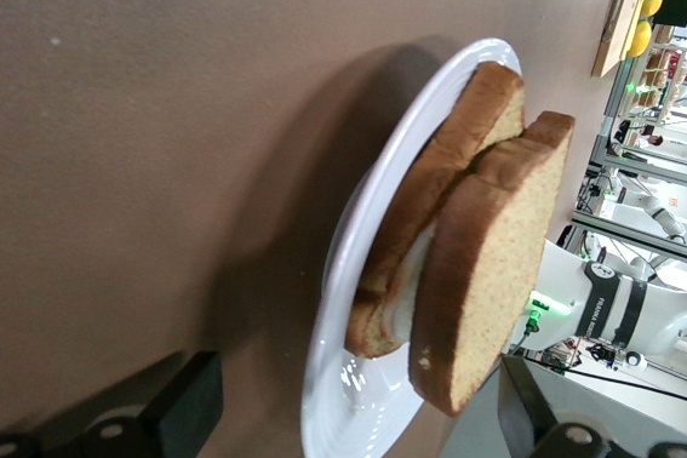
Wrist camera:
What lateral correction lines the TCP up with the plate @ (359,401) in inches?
0.2 inches left
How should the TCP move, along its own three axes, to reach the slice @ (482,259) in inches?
1.7 inches right, 1.6 inches up, 0.3 inches forward
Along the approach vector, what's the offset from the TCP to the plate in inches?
About 2.2 inches
